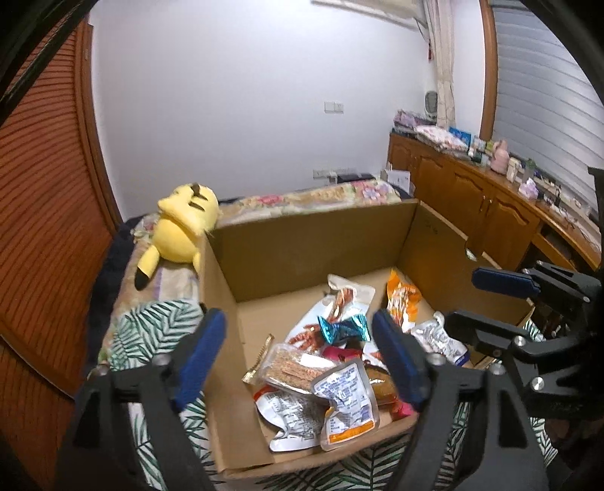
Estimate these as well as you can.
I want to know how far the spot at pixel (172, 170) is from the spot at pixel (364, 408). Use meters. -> I'd say 1.998 m.
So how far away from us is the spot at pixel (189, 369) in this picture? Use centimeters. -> Around 7.0 cm.
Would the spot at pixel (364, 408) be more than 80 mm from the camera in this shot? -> Yes
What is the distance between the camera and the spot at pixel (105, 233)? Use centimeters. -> It's roughly 72.0 cm from the lens.
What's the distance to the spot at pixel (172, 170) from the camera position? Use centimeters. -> It's 162.3 cm away.
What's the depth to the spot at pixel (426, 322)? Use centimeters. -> 27.4 cm from the camera.
